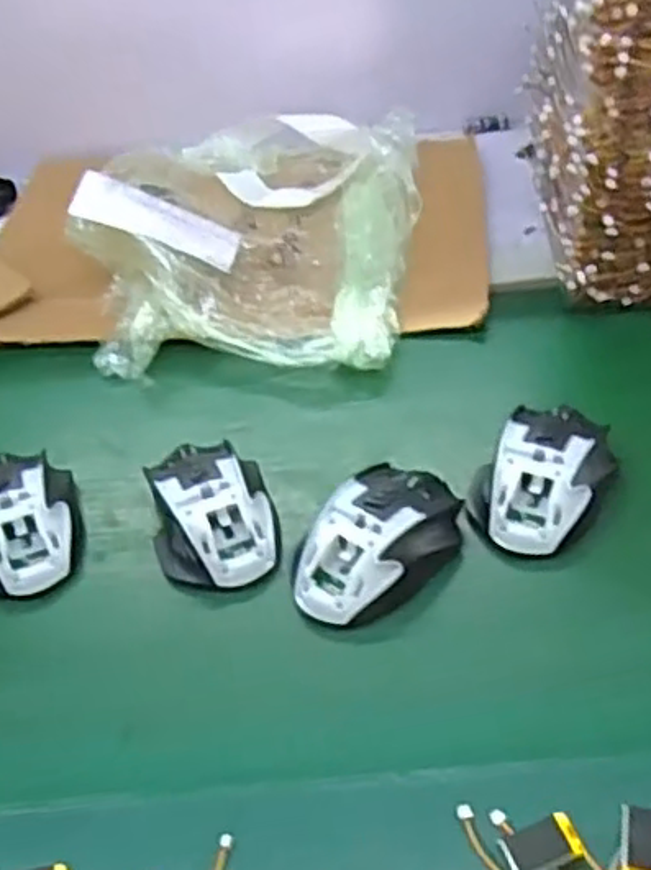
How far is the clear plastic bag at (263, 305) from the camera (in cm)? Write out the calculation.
Edges: (67, 225), (416, 225)
Physical size ≈ 29.2 cm
Apparent size = 416 - 67 = 349 px
Focal length ≈ 930 px
Distance from the camera = focal length · physical size / apparent size = 930 · 29.2 / 349 = 77.8 cm
